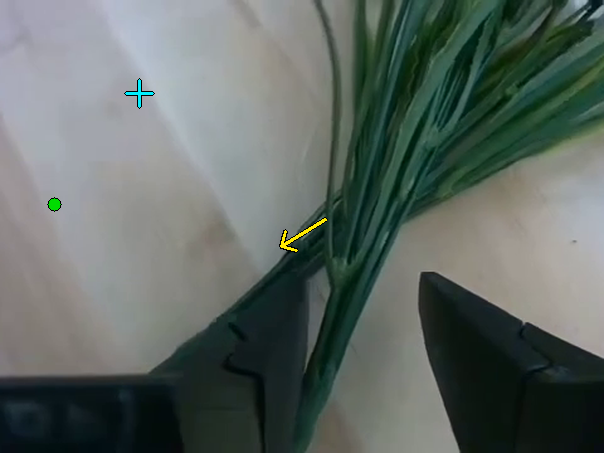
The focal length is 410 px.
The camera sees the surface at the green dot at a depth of 13.1 cm.
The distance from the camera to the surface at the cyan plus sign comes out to 14.4 cm.
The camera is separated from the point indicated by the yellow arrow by 12.5 cm.
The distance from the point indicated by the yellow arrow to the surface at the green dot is 7.1 cm.
